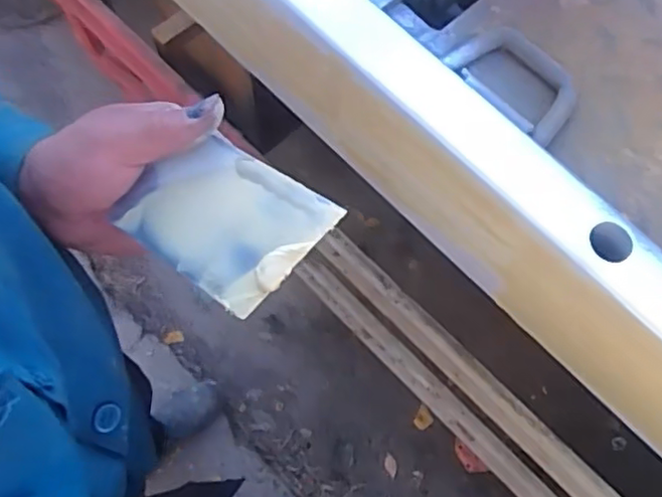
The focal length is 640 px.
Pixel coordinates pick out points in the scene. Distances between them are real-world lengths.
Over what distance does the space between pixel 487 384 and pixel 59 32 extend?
175.1 cm

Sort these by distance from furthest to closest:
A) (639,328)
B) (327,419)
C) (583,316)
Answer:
(327,419) > (583,316) > (639,328)

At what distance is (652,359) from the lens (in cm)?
34.1

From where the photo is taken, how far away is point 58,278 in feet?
1.271

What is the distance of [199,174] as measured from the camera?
36.1 cm

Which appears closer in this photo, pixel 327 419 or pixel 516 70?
pixel 516 70

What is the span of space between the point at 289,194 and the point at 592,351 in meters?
0.206

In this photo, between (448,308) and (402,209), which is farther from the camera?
(448,308)

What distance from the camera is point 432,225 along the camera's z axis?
43.9 cm

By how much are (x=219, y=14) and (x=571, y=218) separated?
283 mm

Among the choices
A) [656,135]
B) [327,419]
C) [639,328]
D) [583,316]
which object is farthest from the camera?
[327,419]

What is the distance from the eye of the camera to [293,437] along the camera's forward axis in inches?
60.35

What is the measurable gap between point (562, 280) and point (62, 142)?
11.36 inches

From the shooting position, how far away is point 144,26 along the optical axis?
1231 mm

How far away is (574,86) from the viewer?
1.379 ft

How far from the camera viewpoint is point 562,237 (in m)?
0.340

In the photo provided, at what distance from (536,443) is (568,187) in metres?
0.686

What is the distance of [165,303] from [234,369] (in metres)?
0.247

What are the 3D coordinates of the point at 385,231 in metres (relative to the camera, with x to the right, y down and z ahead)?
(0.148, -0.045, 1.738)

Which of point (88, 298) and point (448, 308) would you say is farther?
point (448, 308)

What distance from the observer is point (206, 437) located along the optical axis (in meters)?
1.483

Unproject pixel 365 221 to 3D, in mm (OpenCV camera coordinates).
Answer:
(95, -73, 1761)

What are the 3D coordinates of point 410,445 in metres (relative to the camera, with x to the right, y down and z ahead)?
(0.190, 0.468, 1.533)
